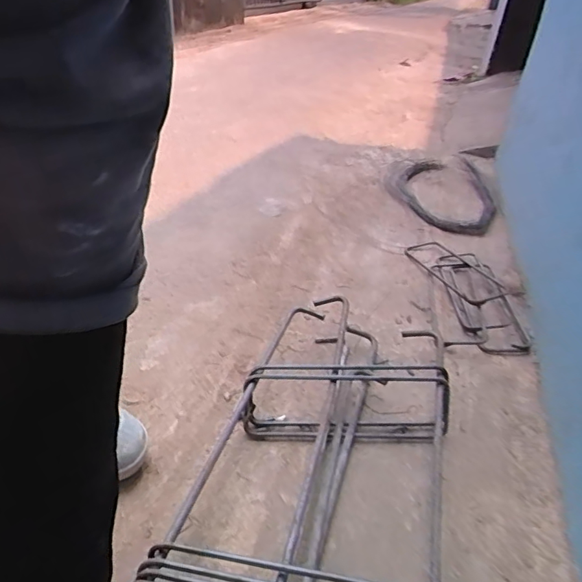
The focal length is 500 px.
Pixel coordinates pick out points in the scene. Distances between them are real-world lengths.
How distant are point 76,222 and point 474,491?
1.624 ft

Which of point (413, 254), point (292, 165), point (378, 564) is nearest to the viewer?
point (378, 564)

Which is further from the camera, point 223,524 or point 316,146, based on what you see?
point 316,146

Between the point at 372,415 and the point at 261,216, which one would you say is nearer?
the point at 372,415

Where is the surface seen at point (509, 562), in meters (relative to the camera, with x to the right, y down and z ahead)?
(0.201, 0.250, 0.458)

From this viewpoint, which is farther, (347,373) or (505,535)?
(347,373)

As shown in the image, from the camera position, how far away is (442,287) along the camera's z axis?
32.55 inches

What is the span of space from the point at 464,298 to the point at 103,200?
68.9 centimetres

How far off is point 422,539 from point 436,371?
0.182m

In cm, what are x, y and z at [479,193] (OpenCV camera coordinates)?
(43.3, -22.4, 114.2)

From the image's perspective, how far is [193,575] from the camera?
37.6cm

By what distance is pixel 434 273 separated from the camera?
0.870m

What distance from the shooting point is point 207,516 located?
1.608 feet

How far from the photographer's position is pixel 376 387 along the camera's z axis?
0.639 m

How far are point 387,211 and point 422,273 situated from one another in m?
0.285

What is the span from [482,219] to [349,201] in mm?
304

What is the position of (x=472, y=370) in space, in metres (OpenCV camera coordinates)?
(0.244, 0.107, 0.670)

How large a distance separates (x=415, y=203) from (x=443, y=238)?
169mm

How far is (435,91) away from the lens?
214.1cm

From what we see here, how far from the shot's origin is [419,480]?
528mm

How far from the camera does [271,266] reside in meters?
0.880

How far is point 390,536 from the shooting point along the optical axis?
0.479 m

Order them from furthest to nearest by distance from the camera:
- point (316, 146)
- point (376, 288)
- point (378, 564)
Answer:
point (316, 146), point (376, 288), point (378, 564)
